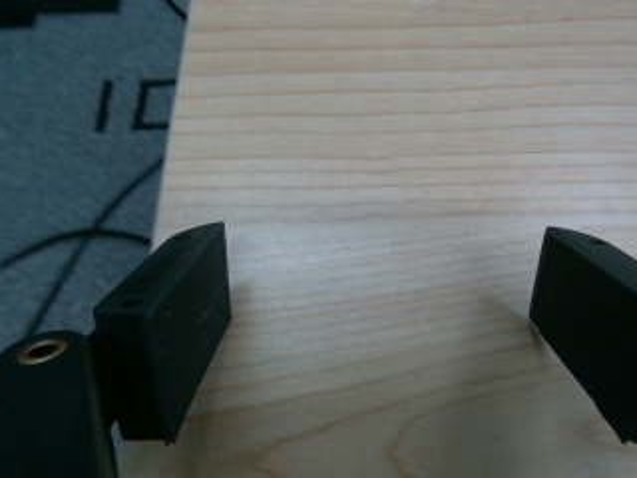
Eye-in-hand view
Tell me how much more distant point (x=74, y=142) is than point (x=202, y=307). 0.649 m.
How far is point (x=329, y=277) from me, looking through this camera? 0.109 m.
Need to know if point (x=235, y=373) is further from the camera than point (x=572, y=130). No.
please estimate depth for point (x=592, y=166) 0.122 m.
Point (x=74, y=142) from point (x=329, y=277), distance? 0.757 m.
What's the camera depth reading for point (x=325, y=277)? 0.109 m.
